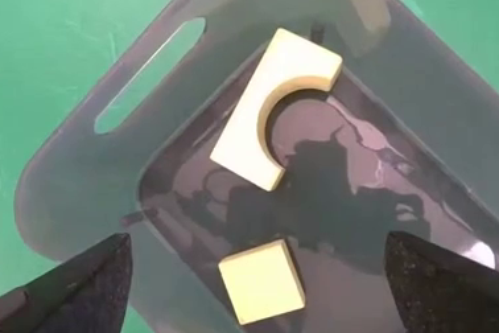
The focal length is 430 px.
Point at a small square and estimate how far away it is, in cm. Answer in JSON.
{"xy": [256, 271], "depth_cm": 18.8}
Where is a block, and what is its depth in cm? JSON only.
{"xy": [300, 66], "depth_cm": 16.9}
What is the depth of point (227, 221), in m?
0.206
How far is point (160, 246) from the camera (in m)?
0.216
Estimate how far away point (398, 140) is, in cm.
18.8
